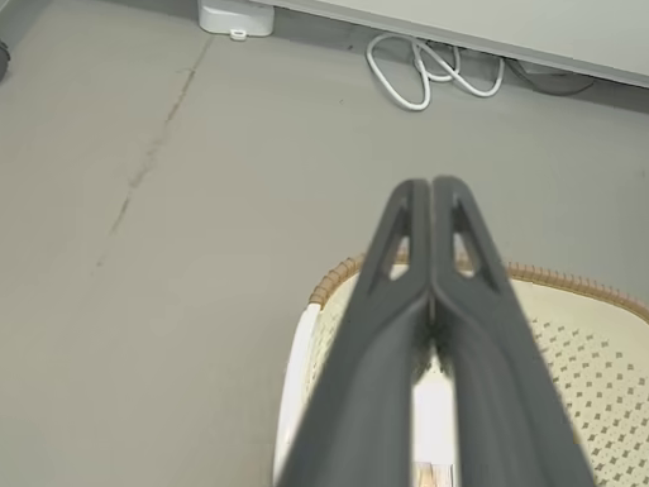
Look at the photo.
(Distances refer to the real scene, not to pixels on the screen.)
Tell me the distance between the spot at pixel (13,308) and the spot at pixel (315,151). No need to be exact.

32 cm.

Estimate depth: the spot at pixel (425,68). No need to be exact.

84 cm.

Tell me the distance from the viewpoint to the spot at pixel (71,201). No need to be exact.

63 cm.

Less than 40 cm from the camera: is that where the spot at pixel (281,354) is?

No.

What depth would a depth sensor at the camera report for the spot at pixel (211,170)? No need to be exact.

68 cm.

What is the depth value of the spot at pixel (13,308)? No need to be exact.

56 cm.

